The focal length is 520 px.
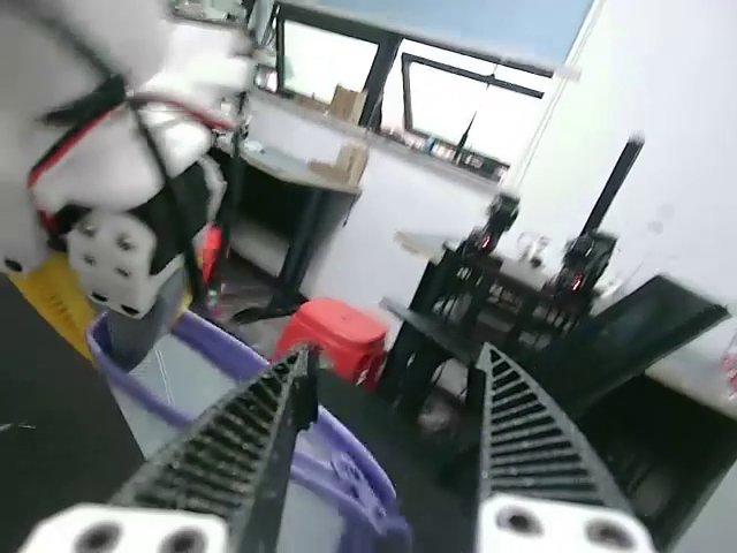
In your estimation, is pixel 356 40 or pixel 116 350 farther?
pixel 356 40

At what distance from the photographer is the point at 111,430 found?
38.1cm

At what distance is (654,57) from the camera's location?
1843mm

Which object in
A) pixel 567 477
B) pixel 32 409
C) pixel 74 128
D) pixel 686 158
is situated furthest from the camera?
pixel 686 158

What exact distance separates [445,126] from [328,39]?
2.770 ft

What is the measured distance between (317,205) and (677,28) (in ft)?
5.244

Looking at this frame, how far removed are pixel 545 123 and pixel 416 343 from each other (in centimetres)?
125.9

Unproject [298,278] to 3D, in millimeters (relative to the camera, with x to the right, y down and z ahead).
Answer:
(-322, 42, 2628)

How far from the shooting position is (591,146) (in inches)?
77.39

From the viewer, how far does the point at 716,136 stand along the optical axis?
5.695ft

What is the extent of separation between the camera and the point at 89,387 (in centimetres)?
41.4

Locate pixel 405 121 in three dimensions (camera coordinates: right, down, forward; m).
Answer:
(0.201, -0.688, 2.418)

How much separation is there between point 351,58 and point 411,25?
0.352 metres

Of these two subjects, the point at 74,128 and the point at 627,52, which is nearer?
the point at 74,128

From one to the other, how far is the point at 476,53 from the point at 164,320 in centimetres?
232.3

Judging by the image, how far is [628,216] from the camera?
6.218 ft

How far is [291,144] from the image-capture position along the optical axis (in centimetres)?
275.6

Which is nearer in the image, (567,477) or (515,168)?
(567,477)

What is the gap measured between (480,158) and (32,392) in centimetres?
206.5

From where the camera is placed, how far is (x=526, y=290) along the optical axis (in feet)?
3.955

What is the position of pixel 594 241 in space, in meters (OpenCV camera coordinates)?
(0.507, -0.062, 1.143)

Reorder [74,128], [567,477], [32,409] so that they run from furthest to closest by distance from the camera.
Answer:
[32,409] → [74,128] → [567,477]

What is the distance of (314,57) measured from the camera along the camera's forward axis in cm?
273.2
